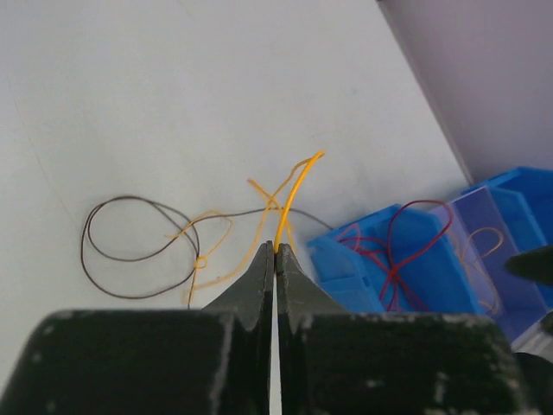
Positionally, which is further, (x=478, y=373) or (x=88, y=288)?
(x=88, y=288)

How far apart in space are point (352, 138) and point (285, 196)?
0.570 feet

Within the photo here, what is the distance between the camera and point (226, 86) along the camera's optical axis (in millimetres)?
513

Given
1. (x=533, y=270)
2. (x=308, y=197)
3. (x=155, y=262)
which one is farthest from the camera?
(x=308, y=197)

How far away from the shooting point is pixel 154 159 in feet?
1.441

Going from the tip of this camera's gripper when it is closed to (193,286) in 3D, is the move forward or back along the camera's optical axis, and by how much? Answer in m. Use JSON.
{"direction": "forward", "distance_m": 0.264}

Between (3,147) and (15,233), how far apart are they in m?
0.101

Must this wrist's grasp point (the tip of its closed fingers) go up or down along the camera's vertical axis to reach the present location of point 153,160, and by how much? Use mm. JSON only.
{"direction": "up", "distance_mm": 82}

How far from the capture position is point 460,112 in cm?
71.6

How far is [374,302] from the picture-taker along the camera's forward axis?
1.229 ft

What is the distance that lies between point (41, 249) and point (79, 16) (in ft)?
1.048

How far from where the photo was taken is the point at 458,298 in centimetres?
44.5

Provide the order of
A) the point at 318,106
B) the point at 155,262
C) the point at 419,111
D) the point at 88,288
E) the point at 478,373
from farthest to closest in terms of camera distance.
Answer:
the point at 419,111
the point at 318,106
the point at 155,262
the point at 88,288
the point at 478,373

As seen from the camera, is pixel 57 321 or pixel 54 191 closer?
pixel 57 321

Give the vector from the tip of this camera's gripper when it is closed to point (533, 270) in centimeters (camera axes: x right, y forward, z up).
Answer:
(20.1, 11.2, -2.9)

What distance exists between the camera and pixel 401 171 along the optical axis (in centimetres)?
60.1

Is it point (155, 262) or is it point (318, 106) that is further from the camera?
point (318, 106)

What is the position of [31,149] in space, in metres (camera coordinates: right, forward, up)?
(-0.288, 0.388, 0.071)

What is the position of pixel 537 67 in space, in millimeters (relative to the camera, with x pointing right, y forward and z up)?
(446, 579, 248)

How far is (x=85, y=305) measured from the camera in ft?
1.200

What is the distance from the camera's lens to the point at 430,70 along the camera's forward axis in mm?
741

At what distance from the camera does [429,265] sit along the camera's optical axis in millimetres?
471

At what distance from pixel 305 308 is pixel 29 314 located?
38.4 cm

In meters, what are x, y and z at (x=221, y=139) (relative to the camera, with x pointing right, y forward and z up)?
(-0.083, 0.484, 0.101)

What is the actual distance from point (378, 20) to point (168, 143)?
53.1cm

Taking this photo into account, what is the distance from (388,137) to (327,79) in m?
0.151

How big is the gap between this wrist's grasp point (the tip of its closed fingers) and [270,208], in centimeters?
33.4
